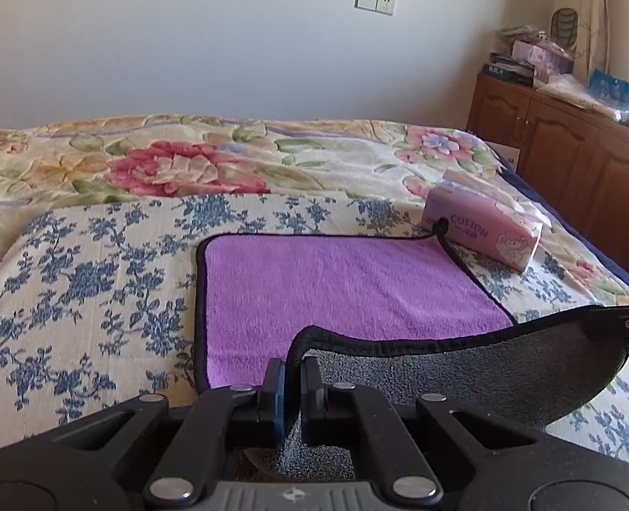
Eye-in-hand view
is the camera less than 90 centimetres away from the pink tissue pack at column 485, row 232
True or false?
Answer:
True
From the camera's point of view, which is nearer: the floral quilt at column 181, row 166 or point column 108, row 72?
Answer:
The floral quilt at column 181, row 166
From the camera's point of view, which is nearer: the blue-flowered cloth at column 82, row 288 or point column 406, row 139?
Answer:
The blue-flowered cloth at column 82, row 288
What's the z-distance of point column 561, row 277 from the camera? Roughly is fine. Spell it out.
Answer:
Forty-eight centimetres
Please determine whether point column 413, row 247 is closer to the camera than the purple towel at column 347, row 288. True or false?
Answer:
False
